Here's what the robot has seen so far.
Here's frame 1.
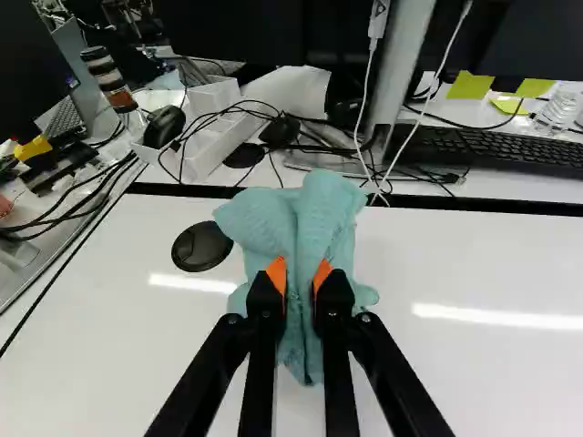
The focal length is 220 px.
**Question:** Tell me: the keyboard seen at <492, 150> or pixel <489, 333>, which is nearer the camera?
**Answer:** Depth-wise, of the keyboard seen at <492, 150> and pixel <489, 333>, the nearer is pixel <489, 333>.

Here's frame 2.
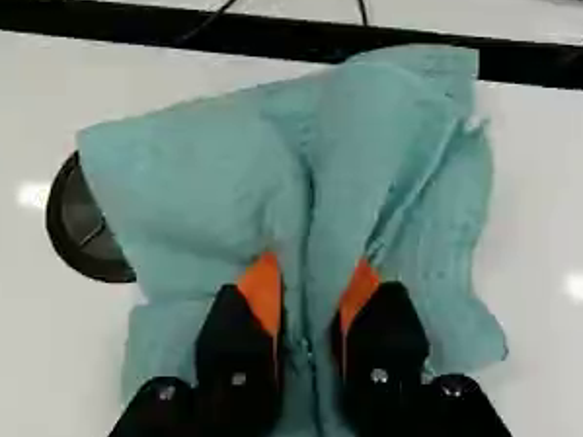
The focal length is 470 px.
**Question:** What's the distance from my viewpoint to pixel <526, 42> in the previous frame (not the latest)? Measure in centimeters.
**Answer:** The range from the camera to pixel <526, 42> in the previous frame (not the latest) is 30.0 cm.

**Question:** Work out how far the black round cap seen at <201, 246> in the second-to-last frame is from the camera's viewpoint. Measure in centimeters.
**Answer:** The distance between the camera and the black round cap seen at <201, 246> in the second-to-last frame comes out to 31.5 cm.

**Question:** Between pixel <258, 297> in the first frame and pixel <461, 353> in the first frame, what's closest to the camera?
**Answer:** Of pixel <258, 297> in the first frame and pixel <461, 353> in the first frame, nearest the camera position is pixel <258, 297> in the first frame.

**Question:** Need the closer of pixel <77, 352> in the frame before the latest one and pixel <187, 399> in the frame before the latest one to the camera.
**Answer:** Of pixel <77, 352> in the frame before the latest one and pixel <187, 399> in the frame before the latest one, the one in front from the camera's view is pixel <187, 399> in the frame before the latest one.

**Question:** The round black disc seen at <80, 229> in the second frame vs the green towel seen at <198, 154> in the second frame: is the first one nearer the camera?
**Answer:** nope

